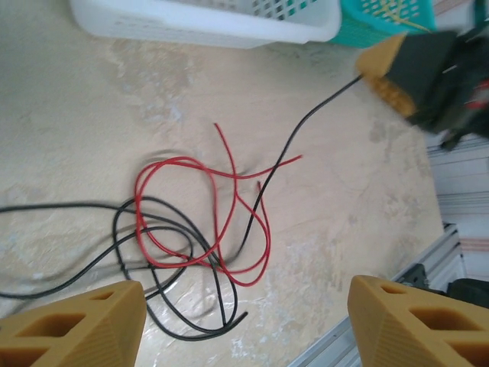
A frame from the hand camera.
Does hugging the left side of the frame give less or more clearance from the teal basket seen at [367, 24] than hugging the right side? More.
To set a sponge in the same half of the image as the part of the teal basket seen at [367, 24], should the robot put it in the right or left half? Right.
